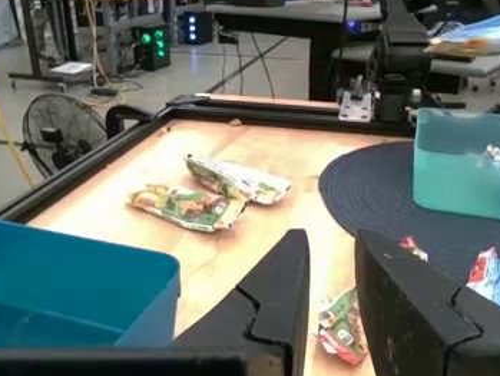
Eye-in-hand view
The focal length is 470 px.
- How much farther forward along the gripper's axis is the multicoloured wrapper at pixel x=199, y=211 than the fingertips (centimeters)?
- roughly 32.4cm
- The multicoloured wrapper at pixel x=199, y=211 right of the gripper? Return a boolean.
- false
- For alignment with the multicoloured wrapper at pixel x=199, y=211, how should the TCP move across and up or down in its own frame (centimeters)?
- left: 9.6cm, down: 15.1cm
